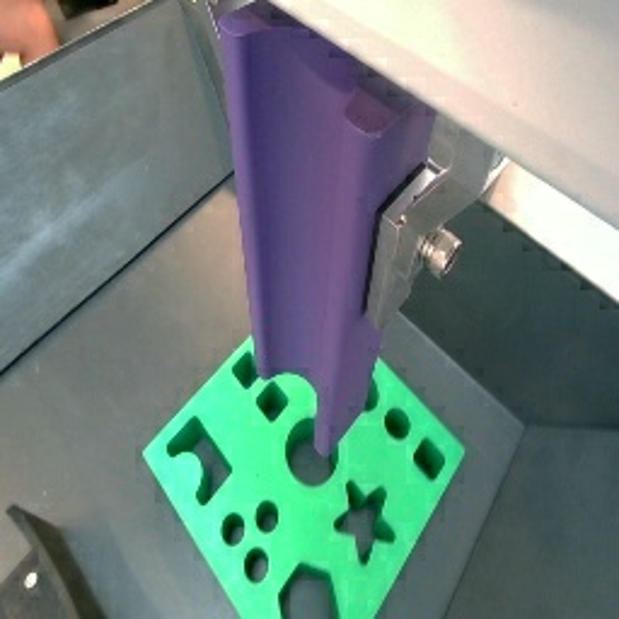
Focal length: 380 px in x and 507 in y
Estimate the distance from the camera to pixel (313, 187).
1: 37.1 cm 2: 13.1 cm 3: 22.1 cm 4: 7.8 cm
2

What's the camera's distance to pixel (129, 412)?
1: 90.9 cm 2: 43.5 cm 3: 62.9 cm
2

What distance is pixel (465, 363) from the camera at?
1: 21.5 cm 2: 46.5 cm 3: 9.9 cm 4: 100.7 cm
2

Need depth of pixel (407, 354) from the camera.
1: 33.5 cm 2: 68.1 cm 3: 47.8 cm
3

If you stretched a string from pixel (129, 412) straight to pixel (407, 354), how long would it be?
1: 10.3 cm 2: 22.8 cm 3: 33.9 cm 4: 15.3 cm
3

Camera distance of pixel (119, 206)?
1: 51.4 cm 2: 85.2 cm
1

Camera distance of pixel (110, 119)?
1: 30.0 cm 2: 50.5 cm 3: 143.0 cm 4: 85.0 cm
2

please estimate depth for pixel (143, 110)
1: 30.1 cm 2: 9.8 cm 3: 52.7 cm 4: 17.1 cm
3

